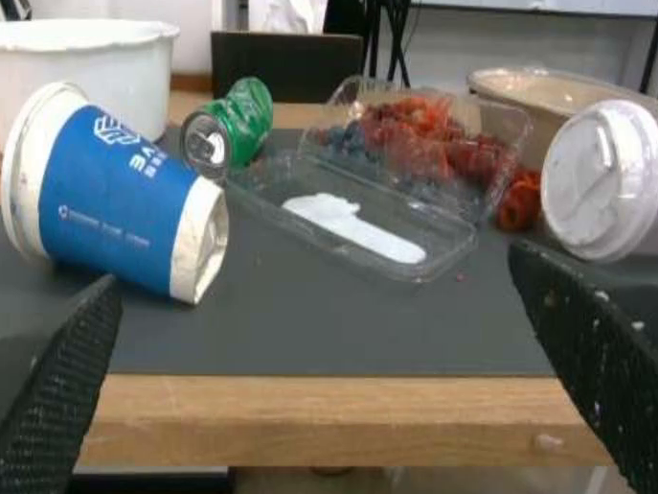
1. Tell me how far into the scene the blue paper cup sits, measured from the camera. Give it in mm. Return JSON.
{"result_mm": 264}
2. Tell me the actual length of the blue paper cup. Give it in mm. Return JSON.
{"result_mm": 134}
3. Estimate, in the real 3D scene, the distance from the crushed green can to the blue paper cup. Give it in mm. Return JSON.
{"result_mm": 172}
